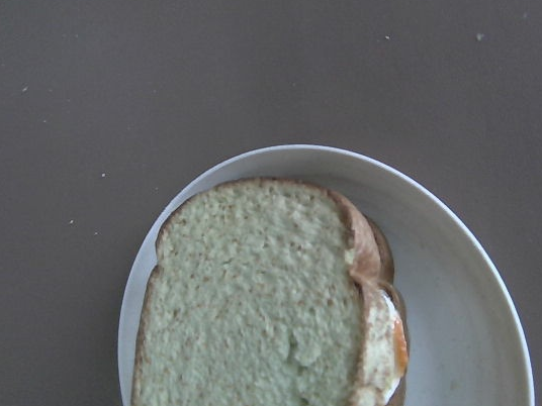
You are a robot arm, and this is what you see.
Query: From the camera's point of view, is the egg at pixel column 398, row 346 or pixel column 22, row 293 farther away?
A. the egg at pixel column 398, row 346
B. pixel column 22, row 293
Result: B.
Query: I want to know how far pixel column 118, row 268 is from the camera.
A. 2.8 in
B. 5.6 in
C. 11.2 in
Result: C.
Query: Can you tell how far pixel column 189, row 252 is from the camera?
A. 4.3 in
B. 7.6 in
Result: B.
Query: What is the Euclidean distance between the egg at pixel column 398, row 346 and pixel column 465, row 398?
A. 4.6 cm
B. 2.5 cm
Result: A.
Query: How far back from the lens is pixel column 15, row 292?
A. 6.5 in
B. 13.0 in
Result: B.
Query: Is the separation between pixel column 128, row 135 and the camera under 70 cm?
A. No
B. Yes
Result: B.
